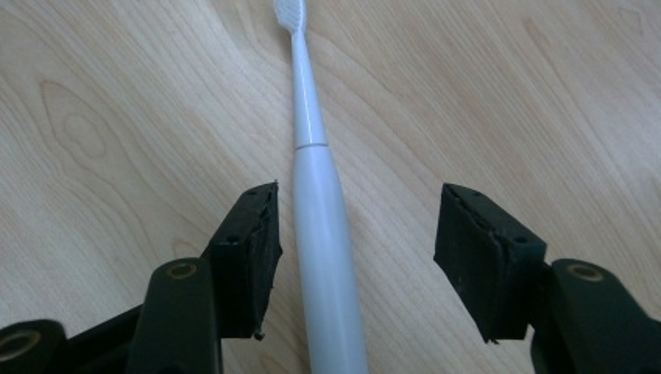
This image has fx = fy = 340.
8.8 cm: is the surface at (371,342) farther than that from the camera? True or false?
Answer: true
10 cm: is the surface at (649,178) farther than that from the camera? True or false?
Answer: true
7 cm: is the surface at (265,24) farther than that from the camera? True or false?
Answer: true
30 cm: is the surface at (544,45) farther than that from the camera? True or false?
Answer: false
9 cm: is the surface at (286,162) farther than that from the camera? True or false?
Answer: true
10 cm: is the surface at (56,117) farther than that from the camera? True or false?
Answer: true
